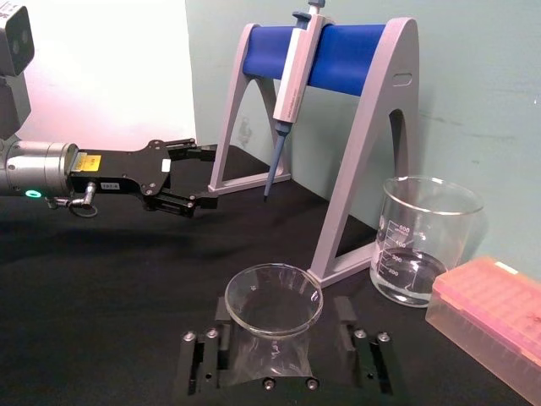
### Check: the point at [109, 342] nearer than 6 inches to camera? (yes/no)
no

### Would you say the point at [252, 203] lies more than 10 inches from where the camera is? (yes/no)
yes

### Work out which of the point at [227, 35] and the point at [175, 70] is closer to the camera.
the point at [227, 35]

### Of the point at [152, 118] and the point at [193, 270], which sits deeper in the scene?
the point at [152, 118]

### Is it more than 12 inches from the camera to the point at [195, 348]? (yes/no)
no

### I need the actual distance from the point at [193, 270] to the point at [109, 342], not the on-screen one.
4.7 inches

